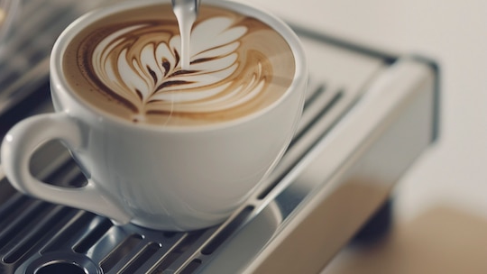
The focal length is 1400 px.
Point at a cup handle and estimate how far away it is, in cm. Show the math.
Position in the image: (43, 190)
Edge pixels: (11, 128), (123, 223)
Span in pixels = √((123 - 11)² + (223 - 128)²) = 147 px
True span ≈ 5.2 cm
Distance = focal length · true span / span in pixels = 1400 · 5.2 / 147 = 49.5 cm
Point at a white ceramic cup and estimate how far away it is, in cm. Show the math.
Position in the image: (158, 151)
Edge pixels: (4, 159), (293, 132)
Span in pixels = √((293 - 4)² + (159 - 132)²) = 290 px
True span ≈ 10.5 cm
Distance = focal length · true span / span in pixels = 1400 · 10.5 / 290 = 50.7 cm
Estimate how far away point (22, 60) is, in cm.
62.7
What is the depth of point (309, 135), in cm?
59.4
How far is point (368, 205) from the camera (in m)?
0.595
